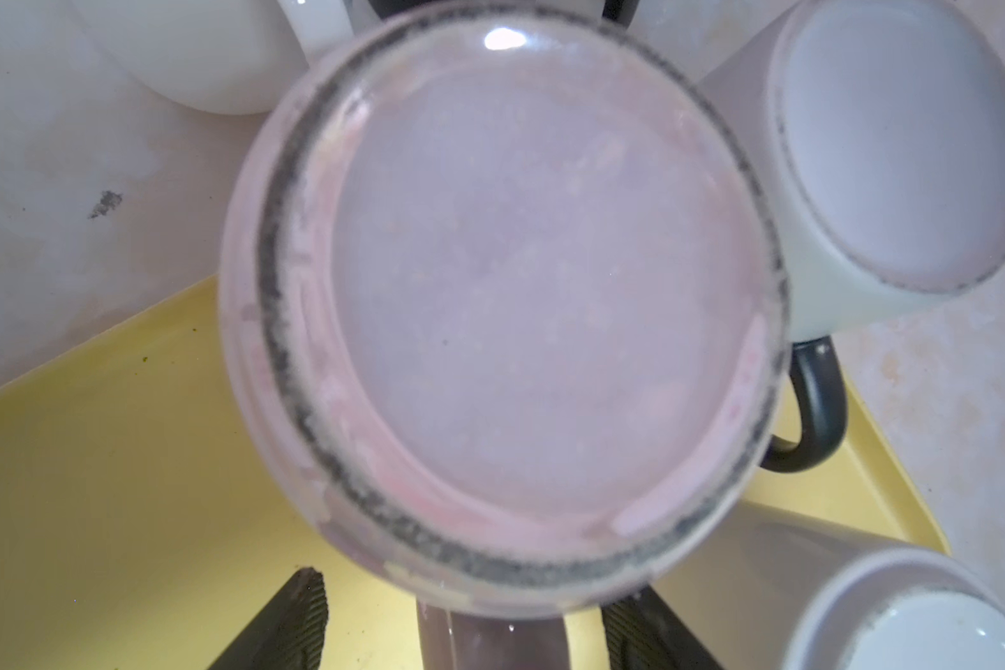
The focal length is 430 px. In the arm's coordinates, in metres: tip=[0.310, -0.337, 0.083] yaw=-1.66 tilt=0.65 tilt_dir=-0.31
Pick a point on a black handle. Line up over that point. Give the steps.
Black handle: at (822, 406)
Where the gripper would land: (457, 600)
Error right in the image ≈ 0.111 m
Error up in the image ≈ 0.039 m
Image right, in the arm's axes = (cos(yaw), sin(yaw)) = (cos(-1.66), sin(-1.66)) = (-0.089, -0.996)
Image up, in the arm's axes = (-sin(yaw), cos(yaw)) = (0.996, -0.089)
Move = error right * image right + error up * image up = 0.111 * (-0.089, -0.996) + 0.039 * (0.996, -0.089) = (0.029, -0.114) m
Target = tip + move = (0.310, -0.337) + (0.029, -0.114) = (0.339, -0.451) m
Length of the move = sqrt(0.029^2 + (-0.114)^2) = 0.118 m
Already lined up (within 0.02 m)? 0.118 >= 0.02, so no
